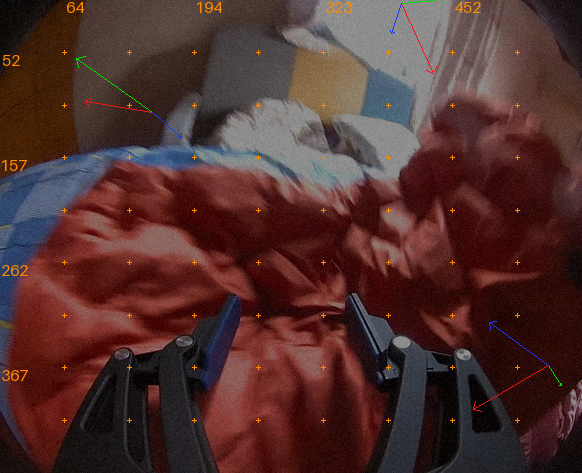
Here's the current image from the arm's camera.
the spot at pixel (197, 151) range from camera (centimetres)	35.0
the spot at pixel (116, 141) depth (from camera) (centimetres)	93.8
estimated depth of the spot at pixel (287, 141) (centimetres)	74.2
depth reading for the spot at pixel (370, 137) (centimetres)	70.9
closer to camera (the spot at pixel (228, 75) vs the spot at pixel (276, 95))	spot at pixel (228, 75)
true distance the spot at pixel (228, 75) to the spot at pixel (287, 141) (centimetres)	40.1
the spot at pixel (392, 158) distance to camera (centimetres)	69.7
